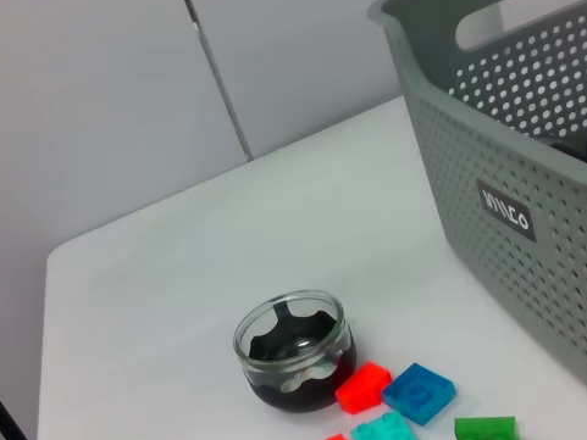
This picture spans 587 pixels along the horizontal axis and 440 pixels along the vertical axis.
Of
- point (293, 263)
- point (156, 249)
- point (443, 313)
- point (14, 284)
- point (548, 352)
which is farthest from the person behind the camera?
point (14, 284)

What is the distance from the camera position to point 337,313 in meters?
0.47

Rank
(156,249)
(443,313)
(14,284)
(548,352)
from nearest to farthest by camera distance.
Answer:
(548,352) < (443,313) < (156,249) < (14,284)

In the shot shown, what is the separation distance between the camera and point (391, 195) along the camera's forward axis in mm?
673

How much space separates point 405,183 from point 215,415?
11.49 inches

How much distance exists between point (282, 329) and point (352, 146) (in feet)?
1.10

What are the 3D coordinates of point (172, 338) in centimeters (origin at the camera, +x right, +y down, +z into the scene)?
(-9.8, 9.6, 59.6)

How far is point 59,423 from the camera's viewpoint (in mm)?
549

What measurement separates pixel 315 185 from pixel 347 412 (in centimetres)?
31.5

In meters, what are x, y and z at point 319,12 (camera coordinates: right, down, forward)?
(0.028, -0.225, 0.803)

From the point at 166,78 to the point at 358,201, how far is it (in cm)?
25.8

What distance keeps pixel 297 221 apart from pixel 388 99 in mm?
254

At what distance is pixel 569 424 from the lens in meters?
0.41

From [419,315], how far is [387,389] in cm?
8.2

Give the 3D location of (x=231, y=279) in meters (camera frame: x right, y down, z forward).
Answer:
(-0.054, 0.052, 0.642)

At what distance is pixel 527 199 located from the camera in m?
0.38

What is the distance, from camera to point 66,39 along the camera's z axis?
74.3 cm

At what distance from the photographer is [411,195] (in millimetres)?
662

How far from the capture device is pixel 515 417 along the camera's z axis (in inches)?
16.65

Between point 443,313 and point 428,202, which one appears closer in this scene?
point 443,313

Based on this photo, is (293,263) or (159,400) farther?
(293,263)

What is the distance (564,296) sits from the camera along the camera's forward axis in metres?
0.39

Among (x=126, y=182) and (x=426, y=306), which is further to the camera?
(x=126, y=182)
